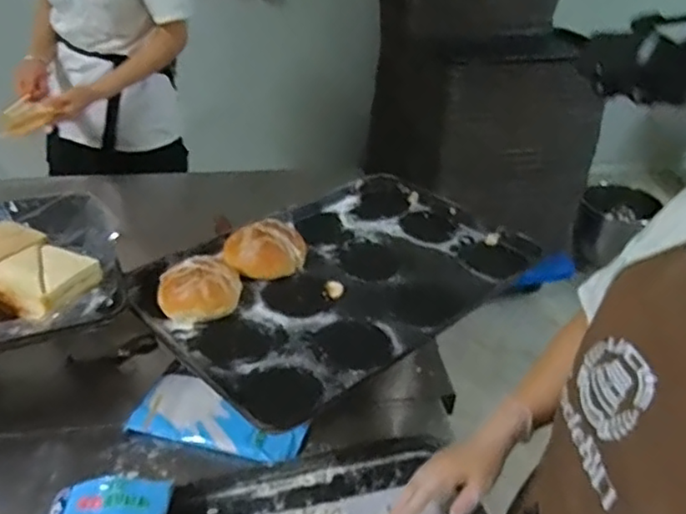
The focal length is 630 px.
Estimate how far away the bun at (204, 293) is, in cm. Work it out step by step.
Edges: (157, 288), (242, 288)
Actual span ≈ 12.5 cm
Span in pixels = 242 − 157 = 85 px
Distance from the camera = focal length × actual span / span in pixels = 630 × 12.5 / 85 = 92.6 cm
